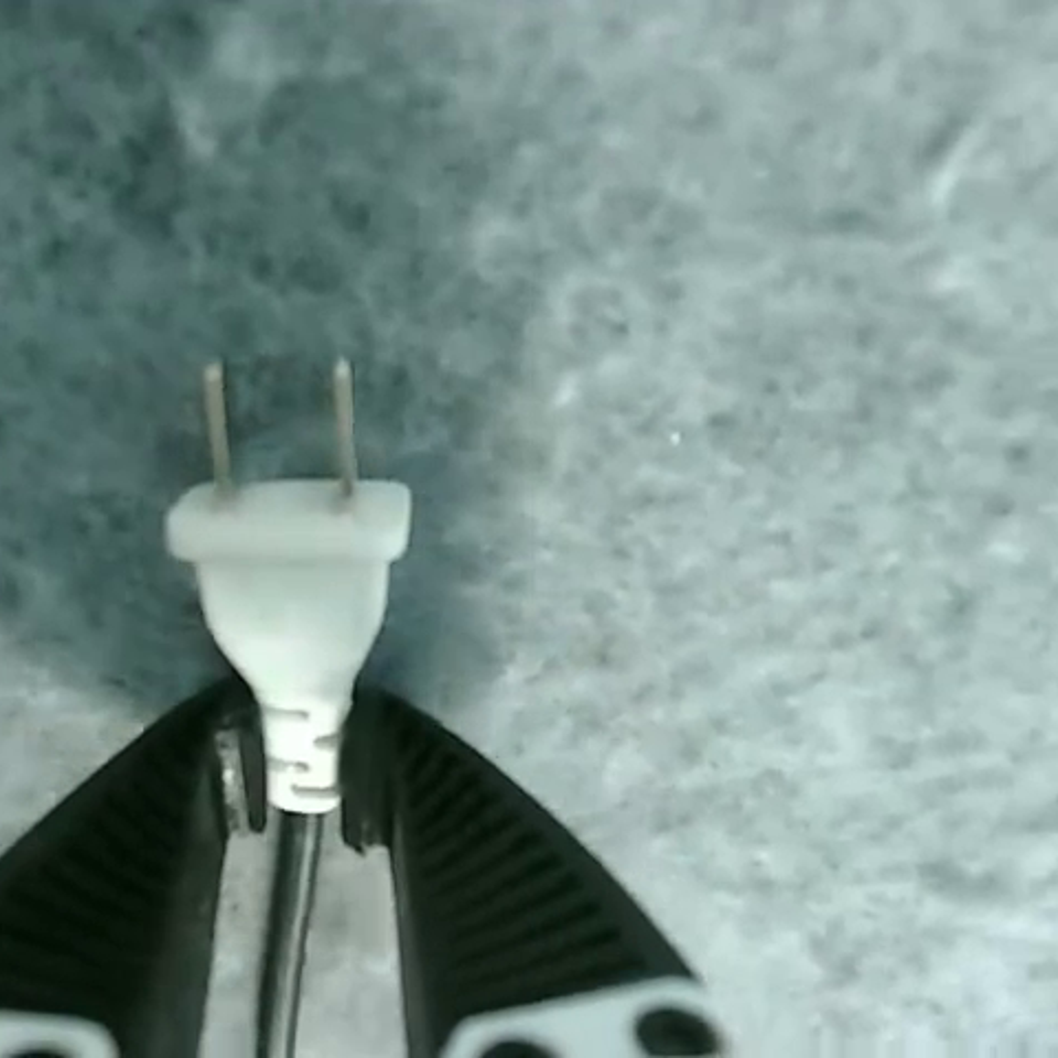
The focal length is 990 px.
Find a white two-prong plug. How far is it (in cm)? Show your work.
Position in the image: (289, 556)
Edge pixels: (171, 549), (384, 605)
Size in the image = √((384 - 171)² + (605 - 549)²) = 220 px
True size ≈ 2.3 cm
Depth = focal length × true size / size in the image = 990 × 2.3 / 220 = 10.3 cm
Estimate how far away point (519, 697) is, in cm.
11.4
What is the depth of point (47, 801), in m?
0.119
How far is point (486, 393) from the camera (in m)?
0.102
